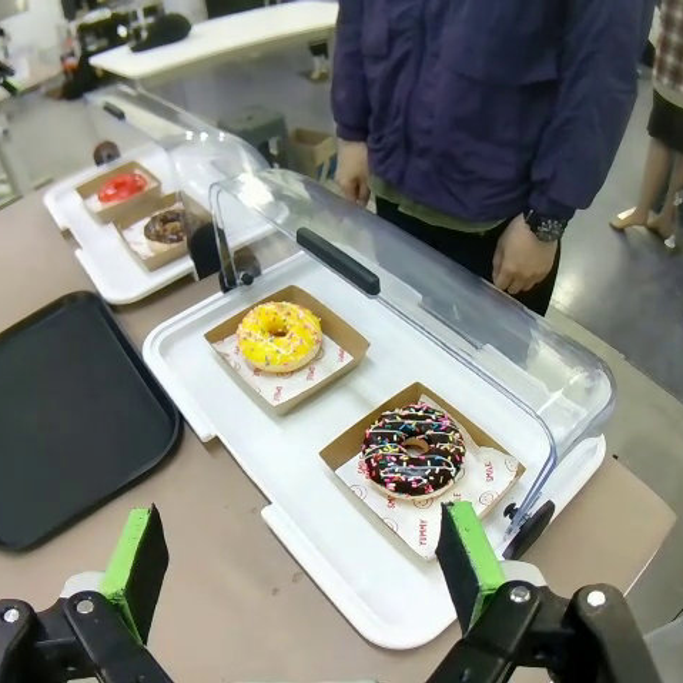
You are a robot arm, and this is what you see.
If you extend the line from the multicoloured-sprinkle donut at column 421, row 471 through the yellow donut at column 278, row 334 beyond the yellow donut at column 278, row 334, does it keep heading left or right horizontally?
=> left
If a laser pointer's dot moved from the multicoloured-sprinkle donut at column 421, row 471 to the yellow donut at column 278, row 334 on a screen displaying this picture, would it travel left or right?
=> left
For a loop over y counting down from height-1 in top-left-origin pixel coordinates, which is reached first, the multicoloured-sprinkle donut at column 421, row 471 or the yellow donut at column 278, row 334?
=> the multicoloured-sprinkle donut
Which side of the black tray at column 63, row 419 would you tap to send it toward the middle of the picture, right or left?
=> left
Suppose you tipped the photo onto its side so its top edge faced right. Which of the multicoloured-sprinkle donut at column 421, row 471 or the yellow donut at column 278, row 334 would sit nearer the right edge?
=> the yellow donut
